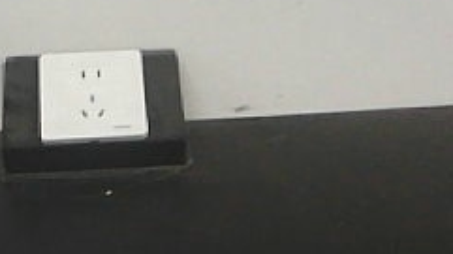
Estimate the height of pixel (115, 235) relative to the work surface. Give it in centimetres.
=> roughly 0.0 cm
